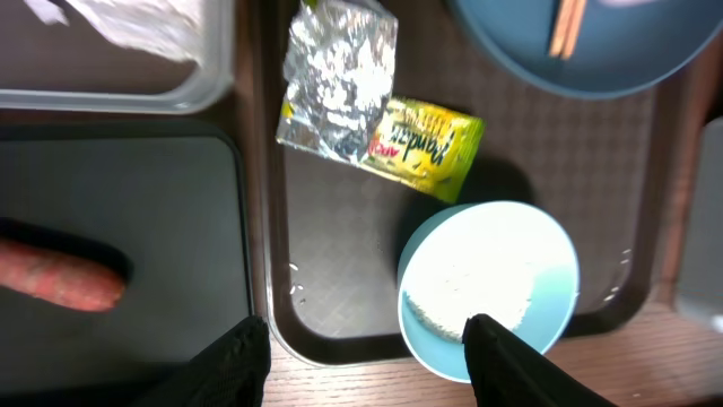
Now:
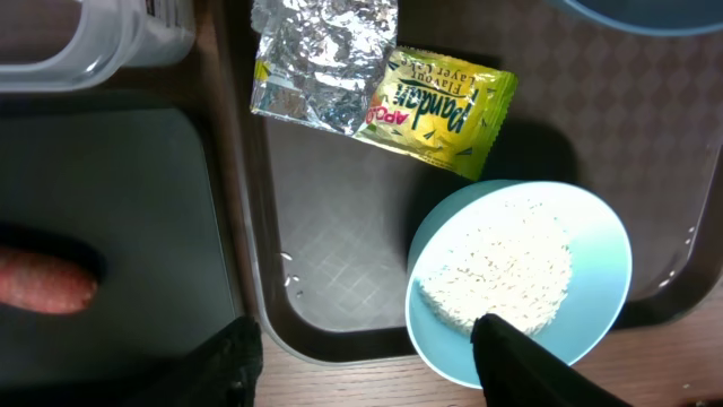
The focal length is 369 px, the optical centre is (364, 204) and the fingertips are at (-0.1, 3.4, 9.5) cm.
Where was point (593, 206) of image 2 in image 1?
[547, 226]
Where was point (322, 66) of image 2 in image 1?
[333, 109]
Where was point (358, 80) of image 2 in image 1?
[360, 121]
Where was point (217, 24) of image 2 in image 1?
[255, 73]
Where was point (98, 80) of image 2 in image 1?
[195, 109]
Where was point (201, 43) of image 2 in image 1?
[238, 87]
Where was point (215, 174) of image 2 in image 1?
[243, 194]
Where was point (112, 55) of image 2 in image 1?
[210, 94]
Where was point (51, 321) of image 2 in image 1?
[79, 322]
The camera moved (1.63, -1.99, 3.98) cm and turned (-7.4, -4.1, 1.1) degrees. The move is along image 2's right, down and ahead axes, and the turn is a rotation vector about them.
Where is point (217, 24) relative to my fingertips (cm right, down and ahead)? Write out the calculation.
Match in image 1: (255, 73)
Lens distortion: small
With the camera's turn undone = (255, 73) rotated by (7.4, 4.1, -1.1) degrees = (275, 22)
Parallax in x = 275 − 217 = 58 px
Pixels from centre = 275 − 364 = -89 px
Depth = (focal length × move right − pixels from centre × move ahead) / parallax = (369 × 1.63 − (-89) × 3.98) / 58 = (601.47 − (-354.22)) / 58 = 955.69 / 58 = 16.5 cm
Right of the camera = (x − centre x) × depth / focal length = (217 − 364) × 16.5 / 369 = -6.6 cm
Down from the camera = (y − centre y) × depth / focal length = (24 − 204) × 16.5 / 369 = -8.0 cm
From the fingertips = (right, down, depth) − fingertips = (-6.6, -8.0, 16.5) − (-0.1, 3.4, 9.5) = (-6.5, -11.4, 7.0) cm
Would the fingertips close on that exact spot? no
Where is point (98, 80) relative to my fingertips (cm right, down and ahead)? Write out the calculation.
Match in image 1: (195, 109)
Lens distortion: small
With the camera's turn undone = (195, 109) rotated by (7.4, 4.1, -1.1) degrees = (218, 63)
Parallax in x = 218 − 98 = 120 px
Pixels from centre = 218 − 364 = -146 px
Depth = (focal length × move right − pixels from centre × move ahead) / parallax = (369 × 1.63 − (-146) × 3.98) / 120 = (601.47 − (-581.08)) / 120 = 1182.55 / 120 = 9.9 cm
Right of the camera = (x − centre x) × depth / focal length = (98 − 364) × 9.9 / 369 = -7.1 cm
Down from the camera = (y − centre y) × depth / focal length = (80 − 204) × 9.9 / 369 = -3.3 cm
From the fingertips = (right, down, depth) − fingertips = (-7.1, -3.3, 9.9) − (-0.1, 3.4, 9.5) = (-7.0, -6.7, 0.4) cm
Would the fingertips close on that exact spot? no
